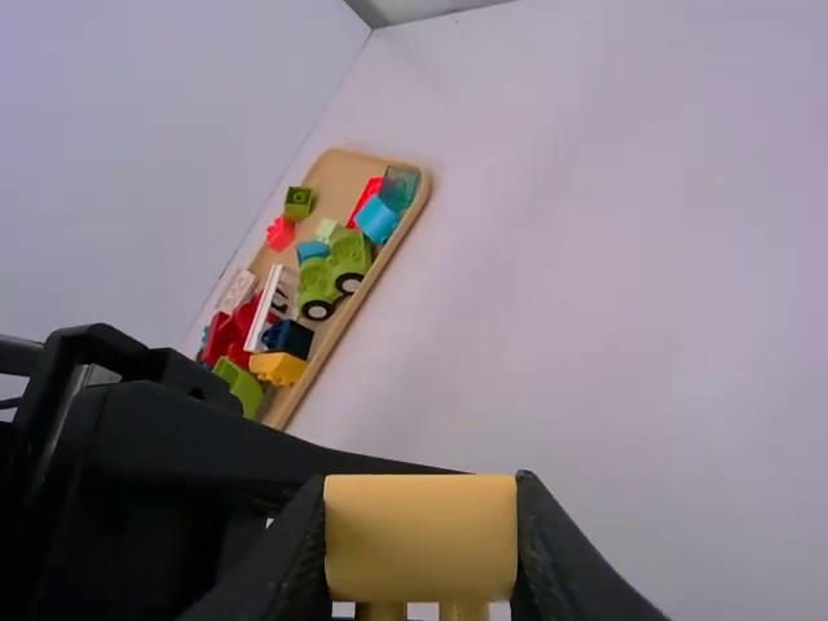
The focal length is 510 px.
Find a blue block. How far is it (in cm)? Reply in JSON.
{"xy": [378, 220], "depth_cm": 46.0}
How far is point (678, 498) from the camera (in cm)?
22.4
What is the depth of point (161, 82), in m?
0.635
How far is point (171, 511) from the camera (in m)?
0.112
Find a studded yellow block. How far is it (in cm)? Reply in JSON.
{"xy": [277, 368], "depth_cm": 45.7}
